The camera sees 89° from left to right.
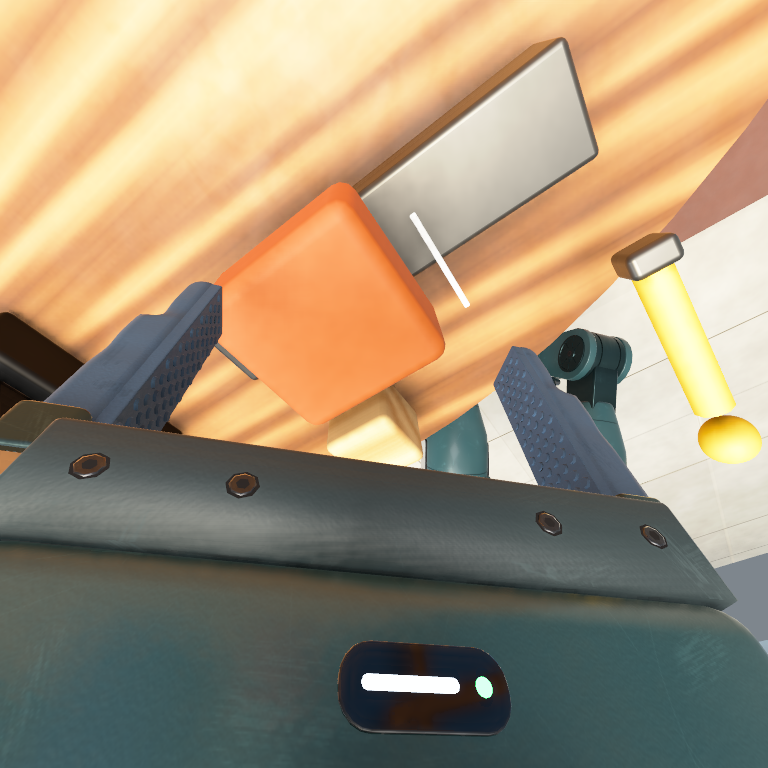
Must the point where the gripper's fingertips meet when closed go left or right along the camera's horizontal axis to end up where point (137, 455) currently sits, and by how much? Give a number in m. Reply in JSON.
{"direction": "left", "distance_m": 0.031}

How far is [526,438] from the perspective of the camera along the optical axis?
0.436 ft

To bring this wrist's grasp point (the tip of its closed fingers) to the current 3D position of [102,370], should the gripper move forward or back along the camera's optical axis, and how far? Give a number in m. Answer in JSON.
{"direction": "back", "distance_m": 0.064}

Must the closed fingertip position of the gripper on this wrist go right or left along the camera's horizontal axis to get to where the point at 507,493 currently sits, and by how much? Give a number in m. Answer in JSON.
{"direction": "right", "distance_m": 0.027}

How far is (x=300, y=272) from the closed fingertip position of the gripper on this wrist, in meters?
0.04

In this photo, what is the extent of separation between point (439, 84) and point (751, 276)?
141.0 cm

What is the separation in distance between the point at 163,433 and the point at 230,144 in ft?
0.77

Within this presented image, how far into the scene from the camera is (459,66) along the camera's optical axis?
21.5 centimetres

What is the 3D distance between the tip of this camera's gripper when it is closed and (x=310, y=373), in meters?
0.06

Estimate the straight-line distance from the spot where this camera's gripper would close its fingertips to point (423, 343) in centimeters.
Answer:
4.3

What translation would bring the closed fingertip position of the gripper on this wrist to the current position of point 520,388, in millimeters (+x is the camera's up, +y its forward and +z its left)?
(-19, -9, -55)

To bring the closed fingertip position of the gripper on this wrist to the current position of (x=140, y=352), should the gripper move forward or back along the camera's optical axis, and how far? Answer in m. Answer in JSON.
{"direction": "back", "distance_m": 0.056}

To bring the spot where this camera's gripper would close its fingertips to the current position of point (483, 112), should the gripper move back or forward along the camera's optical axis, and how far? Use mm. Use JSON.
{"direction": "forward", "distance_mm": 43}

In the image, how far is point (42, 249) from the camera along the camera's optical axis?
26.3 centimetres

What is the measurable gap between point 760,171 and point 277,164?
4.263ft

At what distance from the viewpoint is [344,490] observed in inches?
2.42

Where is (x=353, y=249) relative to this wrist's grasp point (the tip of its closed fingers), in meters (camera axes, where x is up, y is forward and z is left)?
(0.037, 0.007, 0.007)

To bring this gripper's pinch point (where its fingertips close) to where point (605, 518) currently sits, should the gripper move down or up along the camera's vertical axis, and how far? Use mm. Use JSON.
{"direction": "down", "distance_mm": 42}

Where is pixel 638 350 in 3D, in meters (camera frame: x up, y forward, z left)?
(0.111, 1.289, -0.843)

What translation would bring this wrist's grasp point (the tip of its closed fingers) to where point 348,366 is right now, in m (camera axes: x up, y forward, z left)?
(-0.009, 0.041, 0.012)
